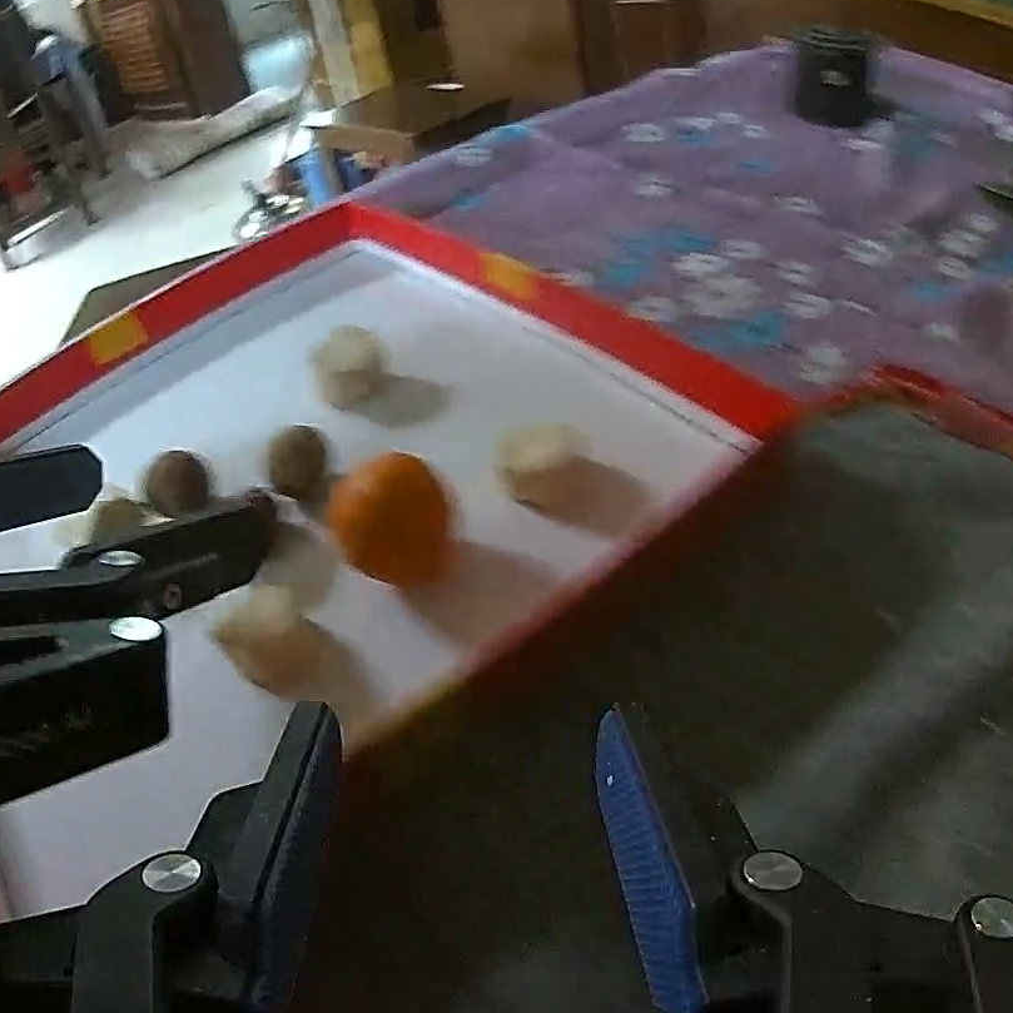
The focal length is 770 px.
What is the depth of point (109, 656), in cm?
10.0
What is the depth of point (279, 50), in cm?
364.9
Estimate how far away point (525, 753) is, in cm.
18.3
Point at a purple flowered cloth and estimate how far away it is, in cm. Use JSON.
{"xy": [808, 253], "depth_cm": 32.1}
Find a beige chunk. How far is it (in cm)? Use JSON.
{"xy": [536, 462], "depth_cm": 22.5}
